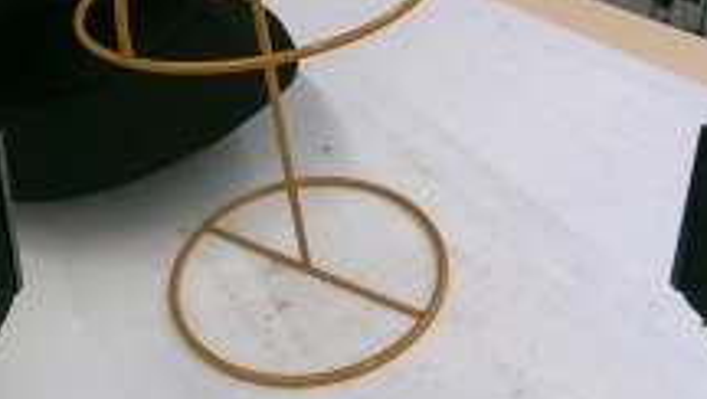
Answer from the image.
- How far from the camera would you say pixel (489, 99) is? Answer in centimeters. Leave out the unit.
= 53.2
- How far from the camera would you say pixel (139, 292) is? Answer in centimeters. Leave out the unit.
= 41.0
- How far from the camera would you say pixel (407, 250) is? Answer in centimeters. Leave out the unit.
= 41.7
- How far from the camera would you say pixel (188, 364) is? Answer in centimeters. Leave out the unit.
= 36.6
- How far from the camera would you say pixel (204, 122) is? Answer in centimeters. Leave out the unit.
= 43.3
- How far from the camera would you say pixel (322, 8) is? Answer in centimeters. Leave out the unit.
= 69.6
